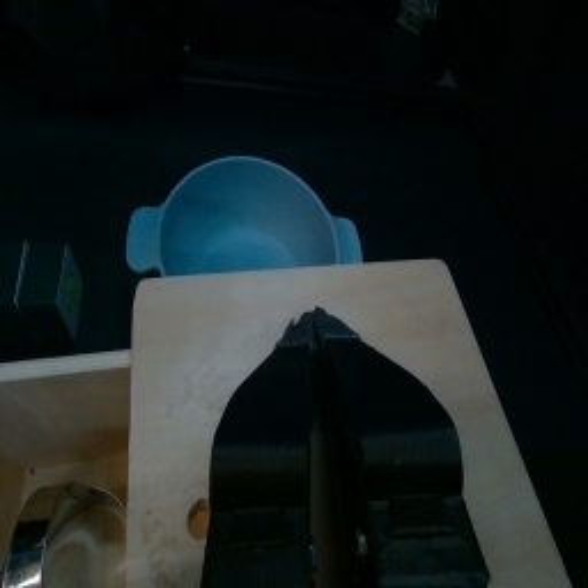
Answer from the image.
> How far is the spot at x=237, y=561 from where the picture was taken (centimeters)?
6.5 cm
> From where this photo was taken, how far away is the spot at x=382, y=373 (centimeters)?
9.4 cm
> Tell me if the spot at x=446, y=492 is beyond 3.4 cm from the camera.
yes
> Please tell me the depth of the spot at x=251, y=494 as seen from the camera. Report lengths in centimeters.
7.1 cm
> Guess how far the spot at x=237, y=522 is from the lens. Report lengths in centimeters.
7.0 cm
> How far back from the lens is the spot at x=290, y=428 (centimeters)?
7.6 cm
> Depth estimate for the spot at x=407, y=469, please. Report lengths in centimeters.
7.0 cm
